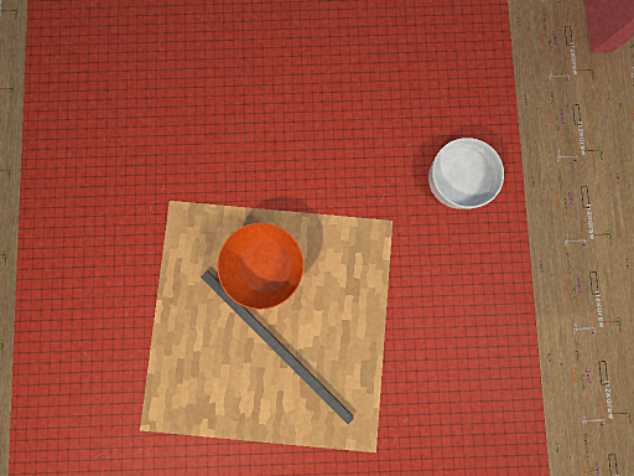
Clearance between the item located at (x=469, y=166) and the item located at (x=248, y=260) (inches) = 6.8
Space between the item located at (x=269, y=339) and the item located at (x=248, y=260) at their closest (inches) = 0.6
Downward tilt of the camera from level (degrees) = 85
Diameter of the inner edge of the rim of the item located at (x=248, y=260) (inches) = 3.6
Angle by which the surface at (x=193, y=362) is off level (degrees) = 0
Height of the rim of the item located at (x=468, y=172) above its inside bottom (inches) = 0.8
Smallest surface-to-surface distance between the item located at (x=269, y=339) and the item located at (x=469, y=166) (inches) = 10.0
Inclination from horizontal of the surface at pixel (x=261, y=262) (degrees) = 0
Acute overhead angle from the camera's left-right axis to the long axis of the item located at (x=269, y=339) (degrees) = 44
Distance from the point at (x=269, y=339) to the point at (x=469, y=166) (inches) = 12.6
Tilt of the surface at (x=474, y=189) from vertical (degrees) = 90
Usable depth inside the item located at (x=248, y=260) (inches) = 1.4
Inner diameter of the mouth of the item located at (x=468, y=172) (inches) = 3.1
